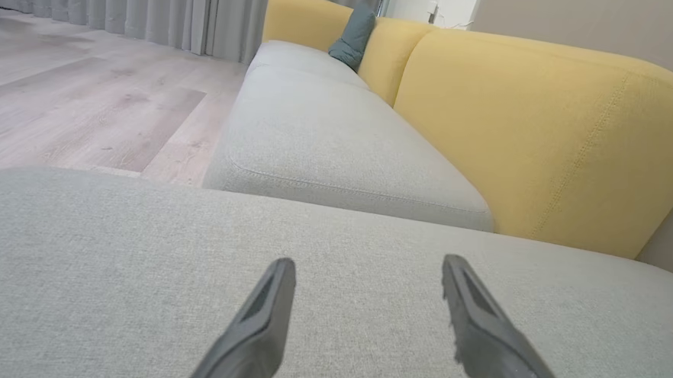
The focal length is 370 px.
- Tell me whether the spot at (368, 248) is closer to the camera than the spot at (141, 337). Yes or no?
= No.
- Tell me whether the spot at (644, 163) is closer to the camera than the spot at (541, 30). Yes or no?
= Yes.
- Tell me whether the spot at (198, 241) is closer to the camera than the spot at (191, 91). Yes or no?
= Yes.
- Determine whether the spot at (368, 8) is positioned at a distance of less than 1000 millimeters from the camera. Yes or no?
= No.
